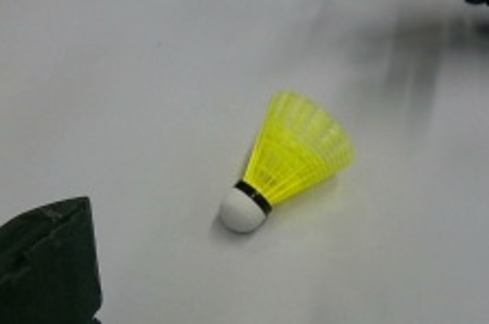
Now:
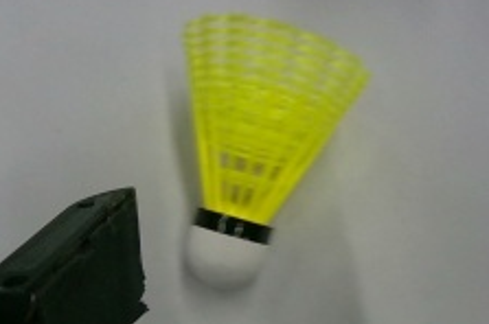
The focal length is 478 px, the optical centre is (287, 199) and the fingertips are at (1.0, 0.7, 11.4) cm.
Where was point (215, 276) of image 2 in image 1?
[232, 219]
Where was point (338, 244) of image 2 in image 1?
[308, 239]
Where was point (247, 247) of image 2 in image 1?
[255, 207]
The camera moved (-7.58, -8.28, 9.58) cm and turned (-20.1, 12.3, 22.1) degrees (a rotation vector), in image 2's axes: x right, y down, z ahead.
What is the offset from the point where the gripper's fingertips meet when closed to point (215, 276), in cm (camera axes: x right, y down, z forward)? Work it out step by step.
In image 1: (232, 219)
Lens distortion: small
With the camera's turn undone = (232, 219) rotated by (20.1, -12.3, -22.1) degrees = (100, 90)
Shift in y = 90 - 276 = -186 px
Pixels from centre = 90 - 199 = -109 px
Depth = (focal length * move down - pixels from centre * move ahead) / shift = (478 * (-8.28) - (-109) * 9.58) / (-186) = (-3957.84 - (-1044.22)) / (-186) = -2913.62 / (-186) = 15.7 cm
Right of the camera = (x - centre x) * depth / focal length = (215 - 287) * 15.7 / 478 = -2.4 cm
Down from the camera = (y - centre y) * depth / focal length = (276 - 199) * 15.7 / 478 = 2.5 cm
Offset = (right, down, depth) - fingertips = (-2.4, 2.5, 15.7) - (1.0, 0.7, 11.4) = (-3.4, 1.8, 4.3) cm
Between the fingers? no
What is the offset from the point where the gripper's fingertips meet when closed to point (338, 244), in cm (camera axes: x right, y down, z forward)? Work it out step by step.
In image 1: (308, 239)
Lens distortion: small
With the camera's turn undone = (308, 239) rotated by (20.1, -12.3, -22.1) degrees = (186, 80)
Shift in y = 80 - 244 = -164 px
Pixels from centre = 80 - 199 = -119 px
Depth = (focal length * move down - pixels from centre * move ahead) / shift = (478 * (-8.28) - (-119) * 9.58) / (-164) = (-3957.84 - (-1140.02)) / (-164) = -2817.82 / (-164) = 17.2 cm
Right of the camera = (x - centre x) * depth / focal length = (338 - 287) * 17.2 / 478 = 1.8 cm
Down from the camera = (y - centre y) * depth / focal length = (244 - 199) * 17.2 / 478 = 1.6 cm
Offset = (right, down, depth) - fingertips = (1.8, 1.6, 17.2) - (1.0, 0.7, 11.4) = (0.8, 0.9, 5.8) cm
Between the fingers? no
